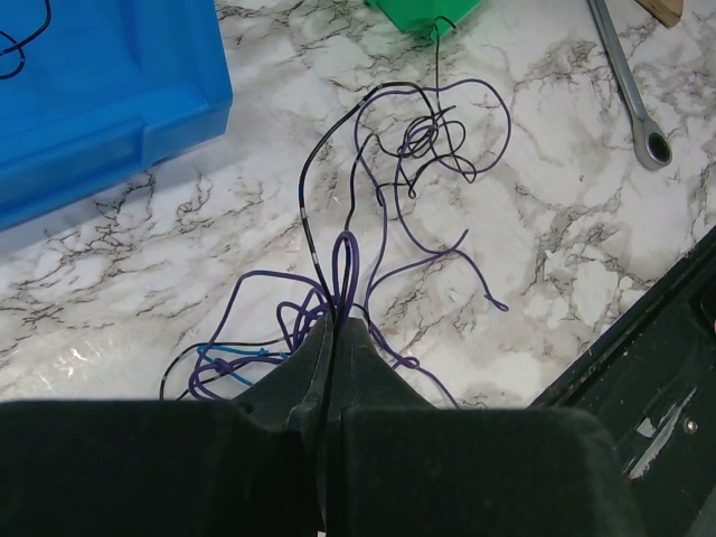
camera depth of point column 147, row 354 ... 20.3 cm
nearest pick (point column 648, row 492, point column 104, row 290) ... point column 104, row 290
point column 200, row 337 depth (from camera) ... 21.4 cm
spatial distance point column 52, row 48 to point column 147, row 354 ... 15.8 cm
